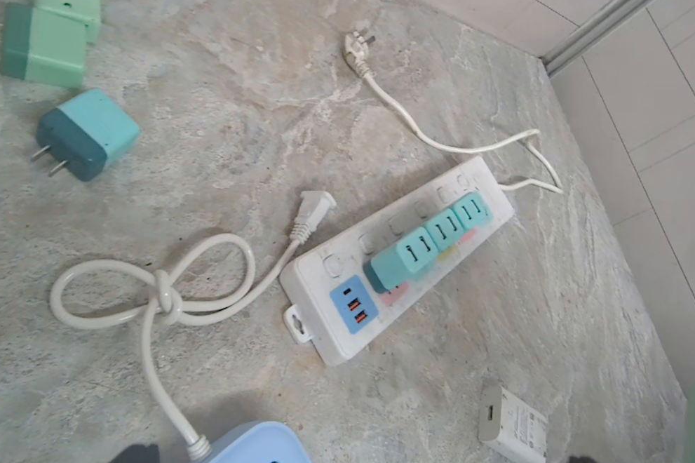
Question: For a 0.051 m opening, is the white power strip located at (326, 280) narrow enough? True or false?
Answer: False.

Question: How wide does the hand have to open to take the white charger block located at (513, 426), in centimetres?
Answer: ~6.6 cm.

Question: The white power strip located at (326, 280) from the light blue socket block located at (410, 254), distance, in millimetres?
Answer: ~64 mm.

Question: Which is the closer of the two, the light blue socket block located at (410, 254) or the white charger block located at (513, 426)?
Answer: The light blue socket block.

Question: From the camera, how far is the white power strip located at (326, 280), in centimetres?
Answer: ~34.5 cm.

